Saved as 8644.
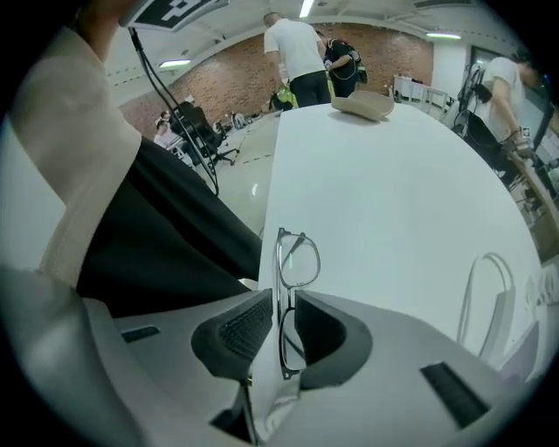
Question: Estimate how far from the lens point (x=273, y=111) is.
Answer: Approx. 3.18m.

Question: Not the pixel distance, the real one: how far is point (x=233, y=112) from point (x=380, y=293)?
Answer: Approx. 5.28m.

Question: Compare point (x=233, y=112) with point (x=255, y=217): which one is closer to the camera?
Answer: Point (x=255, y=217).

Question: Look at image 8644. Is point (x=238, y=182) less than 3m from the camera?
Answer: Yes.

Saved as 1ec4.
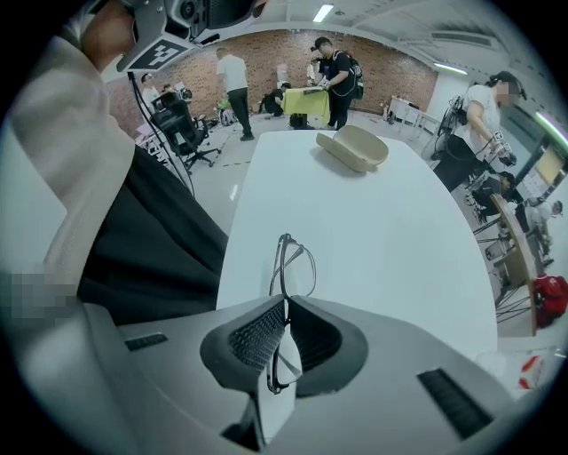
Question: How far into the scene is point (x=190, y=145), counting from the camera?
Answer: Approx. 1.35m.

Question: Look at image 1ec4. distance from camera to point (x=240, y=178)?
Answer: Approx. 1.55m.

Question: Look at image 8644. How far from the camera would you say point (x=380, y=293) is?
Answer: Approx. 0.10m.

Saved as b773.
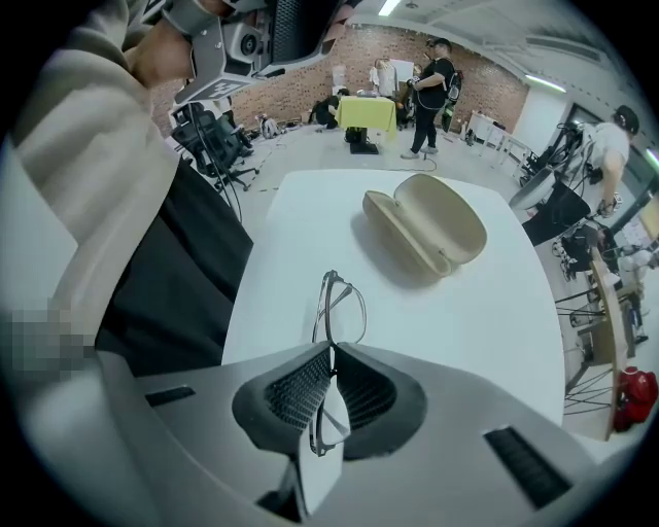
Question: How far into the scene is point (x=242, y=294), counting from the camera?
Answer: Approx. 0.20m.

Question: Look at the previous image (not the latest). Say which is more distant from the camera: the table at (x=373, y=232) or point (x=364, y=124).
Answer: Point (x=364, y=124).

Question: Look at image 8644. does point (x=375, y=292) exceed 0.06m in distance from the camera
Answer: Yes.

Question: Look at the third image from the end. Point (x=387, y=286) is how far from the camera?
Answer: Approx. 0.10m.

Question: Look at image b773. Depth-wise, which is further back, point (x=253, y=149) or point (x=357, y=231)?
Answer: Point (x=253, y=149).

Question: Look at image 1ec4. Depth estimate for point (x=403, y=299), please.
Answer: Approx. 0.15m.

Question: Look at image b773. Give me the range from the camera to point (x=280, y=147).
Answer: Approx. 2.25m.

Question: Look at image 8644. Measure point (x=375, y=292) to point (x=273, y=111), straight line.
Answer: Approx. 4.69m.

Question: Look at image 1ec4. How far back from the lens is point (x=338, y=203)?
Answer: Approx. 0.24m.

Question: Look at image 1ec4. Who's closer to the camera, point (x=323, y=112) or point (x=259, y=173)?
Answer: Point (x=259, y=173).

